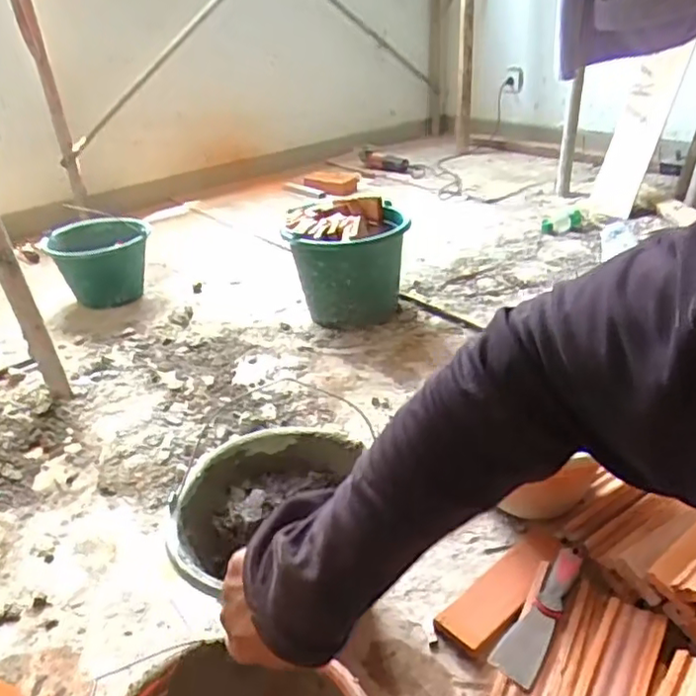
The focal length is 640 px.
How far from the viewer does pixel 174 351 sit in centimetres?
145.6

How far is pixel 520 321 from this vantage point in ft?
1.255

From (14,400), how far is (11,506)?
366mm

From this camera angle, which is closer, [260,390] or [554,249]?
[260,390]

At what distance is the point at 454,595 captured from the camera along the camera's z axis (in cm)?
83.5

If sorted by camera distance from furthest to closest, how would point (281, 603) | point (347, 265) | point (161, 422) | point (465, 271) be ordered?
point (465, 271) → point (347, 265) → point (161, 422) → point (281, 603)

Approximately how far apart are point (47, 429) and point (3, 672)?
0.510 m

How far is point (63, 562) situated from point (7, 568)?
0.080m

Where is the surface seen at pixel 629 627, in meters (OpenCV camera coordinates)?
(0.316, 0.314, 0.719)

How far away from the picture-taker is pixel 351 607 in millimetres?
431

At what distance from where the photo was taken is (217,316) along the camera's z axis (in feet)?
5.272

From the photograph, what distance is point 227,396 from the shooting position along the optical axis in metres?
1.273

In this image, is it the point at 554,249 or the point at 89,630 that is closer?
the point at 89,630

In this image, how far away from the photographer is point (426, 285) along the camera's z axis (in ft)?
5.416

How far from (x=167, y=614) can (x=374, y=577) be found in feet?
1.666

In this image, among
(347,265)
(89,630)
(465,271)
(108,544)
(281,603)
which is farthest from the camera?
(465,271)

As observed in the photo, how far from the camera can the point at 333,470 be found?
830 millimetres

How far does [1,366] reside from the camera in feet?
4.782

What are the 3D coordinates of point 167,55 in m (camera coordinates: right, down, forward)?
(-0.510, -0.826, 1.809)

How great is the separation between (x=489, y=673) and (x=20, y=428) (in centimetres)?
95.4

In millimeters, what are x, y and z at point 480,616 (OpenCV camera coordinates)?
(160, 323, 770)

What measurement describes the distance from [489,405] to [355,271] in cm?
102.0

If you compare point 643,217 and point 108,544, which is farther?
point 643,217
